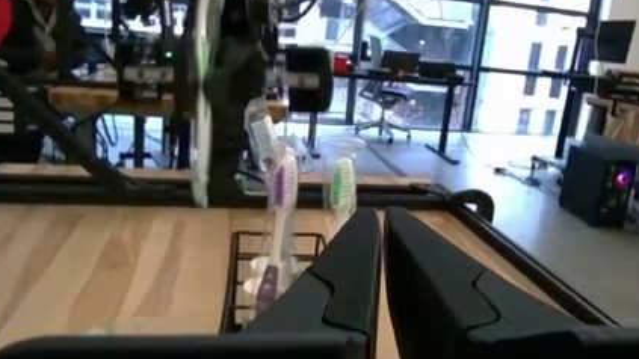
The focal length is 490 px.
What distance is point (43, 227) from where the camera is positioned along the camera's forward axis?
611mm

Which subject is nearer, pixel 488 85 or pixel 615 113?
pixel 615 113

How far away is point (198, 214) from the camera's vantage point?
0.686m

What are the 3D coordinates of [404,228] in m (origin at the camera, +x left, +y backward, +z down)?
(-0.016, -0.093, 0.009)

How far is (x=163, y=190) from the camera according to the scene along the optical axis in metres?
0.710

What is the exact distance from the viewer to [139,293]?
49.3 centimetres

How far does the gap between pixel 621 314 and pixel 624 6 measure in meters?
3.827

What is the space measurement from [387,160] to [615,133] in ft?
5.536

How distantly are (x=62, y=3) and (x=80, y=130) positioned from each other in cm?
93.6

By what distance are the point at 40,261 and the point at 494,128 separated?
4.880m

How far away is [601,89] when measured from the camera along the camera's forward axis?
11.506ft

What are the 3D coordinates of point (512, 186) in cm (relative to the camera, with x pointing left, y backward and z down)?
(-145.4, -364.6, 5.0)

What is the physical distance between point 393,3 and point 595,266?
9.642 ft

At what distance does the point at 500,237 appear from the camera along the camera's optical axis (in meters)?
0.660

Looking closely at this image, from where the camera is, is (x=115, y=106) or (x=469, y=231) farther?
(x=115, y=106)

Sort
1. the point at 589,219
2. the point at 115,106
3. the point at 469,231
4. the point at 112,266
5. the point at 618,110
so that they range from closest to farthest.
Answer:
the point at 112,266 < the point at 469,231 < the point at 115,106 < the point at 589,219 < the point at 618,110

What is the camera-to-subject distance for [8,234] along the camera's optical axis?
582 mm

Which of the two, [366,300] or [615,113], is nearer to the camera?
[366,300]

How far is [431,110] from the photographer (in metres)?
4.556

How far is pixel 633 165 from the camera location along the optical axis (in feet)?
9.754

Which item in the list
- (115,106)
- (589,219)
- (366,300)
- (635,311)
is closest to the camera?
(366,300)

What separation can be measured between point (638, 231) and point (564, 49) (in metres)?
2.460

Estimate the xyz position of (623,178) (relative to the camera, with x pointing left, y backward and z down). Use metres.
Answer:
(-1.903, -2.988, -0.003)
